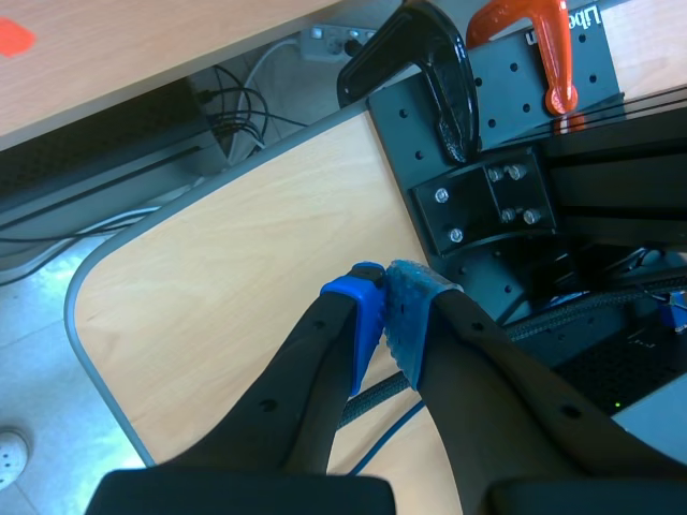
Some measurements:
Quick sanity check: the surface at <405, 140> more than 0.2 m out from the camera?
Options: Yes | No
Yes
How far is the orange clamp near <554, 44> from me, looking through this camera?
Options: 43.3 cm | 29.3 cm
29.3 cm
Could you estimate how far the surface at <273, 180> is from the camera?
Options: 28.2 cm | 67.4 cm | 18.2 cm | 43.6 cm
28.2 cm
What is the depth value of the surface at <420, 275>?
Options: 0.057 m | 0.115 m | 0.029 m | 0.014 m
0.115 m
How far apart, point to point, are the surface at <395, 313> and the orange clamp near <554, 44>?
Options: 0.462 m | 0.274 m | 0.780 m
0.274 m
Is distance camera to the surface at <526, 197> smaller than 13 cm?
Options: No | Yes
No
